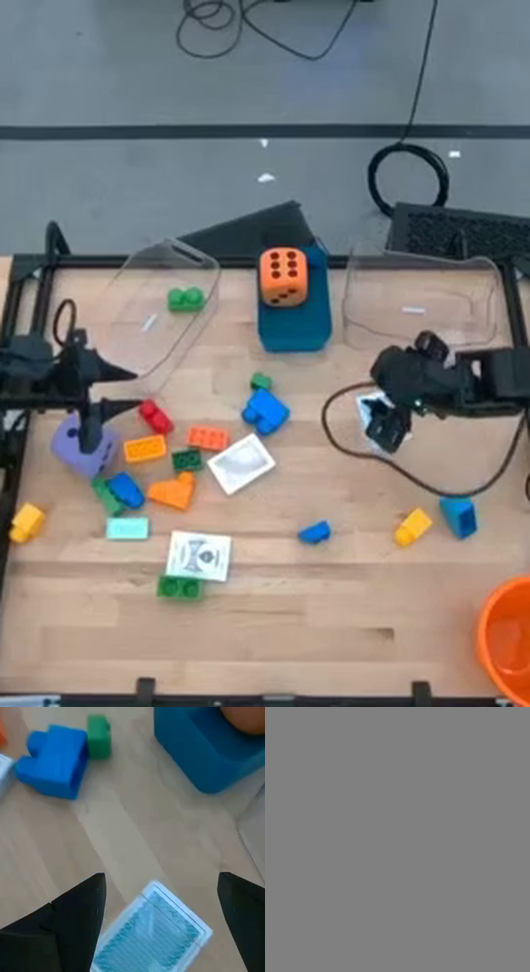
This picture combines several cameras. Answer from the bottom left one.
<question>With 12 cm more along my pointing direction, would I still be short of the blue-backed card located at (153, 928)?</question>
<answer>Nope.</answer>
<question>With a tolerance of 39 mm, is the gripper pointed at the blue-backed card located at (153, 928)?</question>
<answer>Nope.</answer>
